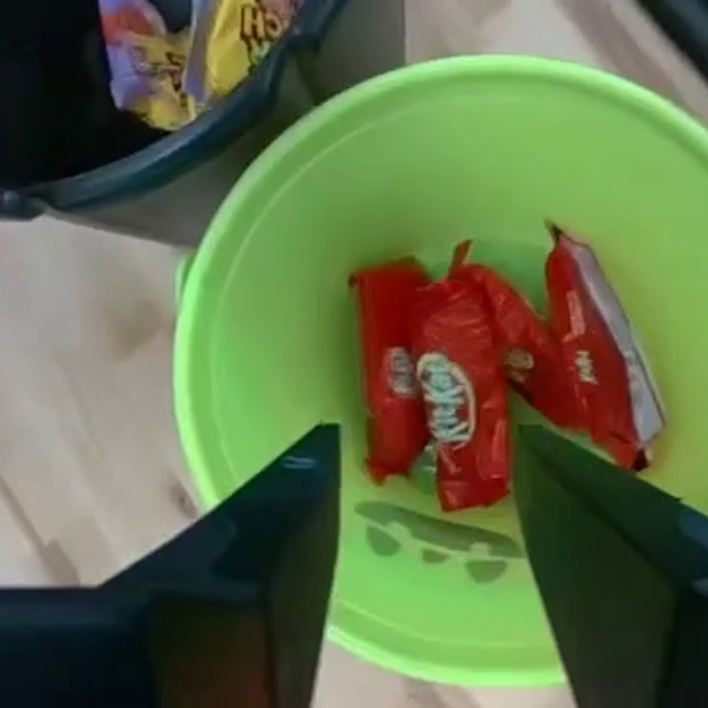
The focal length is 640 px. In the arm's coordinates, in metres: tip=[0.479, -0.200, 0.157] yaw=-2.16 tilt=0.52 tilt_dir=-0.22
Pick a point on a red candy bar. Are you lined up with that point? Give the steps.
Red candy bar: pixel (388, 284)
Going straight down, the gripper lands at: (484, 444)
Gap right in the image ≈ -0.034 m
Gap up in the image ≈ 0.059 m
Image right, in the arm's axes = (cos(yaw), sin(yaw)) = (cos(-2.16), sin(-2.16)) = (-0.556, -0.831)
Image up, in the arm's axes = (-sin(yaw), cos(yaw)) = (0.831, -0.556)
Move = gap right × image right + gap up × image up = -0.034 × (-0.556, -0.831) + 0.059 × (0.831, -0.556) = (0.068, -0.005) m
Goal = tip + move = (0.479, -0.200) + (0.068, -0.005) = (0.547, -0.205) m
Length of the move = √(0.068² + (-0.005)²) = 0.068 m
Lined up (within 0.02 m)? 0.068 ≥ 0.02, so no
